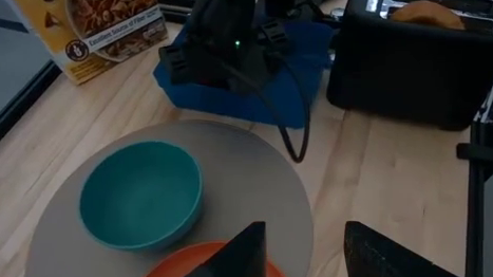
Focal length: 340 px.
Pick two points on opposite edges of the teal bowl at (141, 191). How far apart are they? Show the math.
Physical size ~ 14.4 cm
Opposite edges: (81, 196), (201, 196)
Size in the image = 201 - 81 = 120 px
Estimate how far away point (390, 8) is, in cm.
44.8
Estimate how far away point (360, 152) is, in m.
0.522
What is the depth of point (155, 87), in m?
0.610
